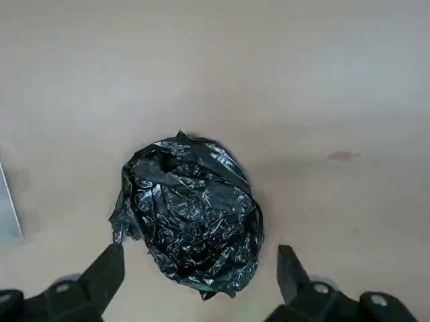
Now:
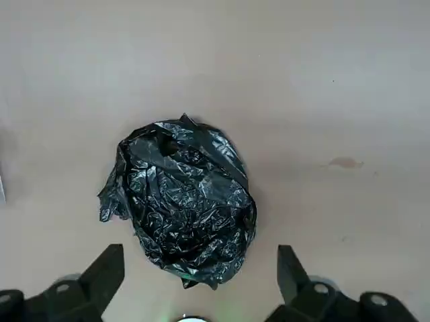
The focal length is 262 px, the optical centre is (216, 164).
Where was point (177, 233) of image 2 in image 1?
[189, 247]
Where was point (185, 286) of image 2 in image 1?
[203, 298]
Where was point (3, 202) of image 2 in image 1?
[20, 239]
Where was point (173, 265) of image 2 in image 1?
[189, 278]
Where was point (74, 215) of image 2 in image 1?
[89, 241]
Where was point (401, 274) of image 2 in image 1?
[418, 259]
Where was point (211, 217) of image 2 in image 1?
[220, 226]
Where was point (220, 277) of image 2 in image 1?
[236, 284]
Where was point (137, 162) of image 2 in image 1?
[142, 182]
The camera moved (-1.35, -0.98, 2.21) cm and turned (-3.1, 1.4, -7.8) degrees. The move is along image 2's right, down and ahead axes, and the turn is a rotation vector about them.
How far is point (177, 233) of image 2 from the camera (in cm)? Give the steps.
Same point in image 1: (189, 247)
Lens distortion: small
Corrected for the turn = (189, 247) rotated by (3.1, -1.4, 7.8) degrees = (173, 227)
Parallax in y = 227 − 233 = -6 px, too small to triangulate
Depth by eye ≈ 63.8 cm
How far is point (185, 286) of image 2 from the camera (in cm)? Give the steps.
Same point in image 1: (203, 298)
Lens distortion: small
Corrected for the turn = (203, 298) rotated by (3.1, -1.4, 7.8) degrees = (180, 278)
Parallax in y = 278 − 286 = -8 px, too small to triangulate
Depth by eye ≈ 62.8 cm
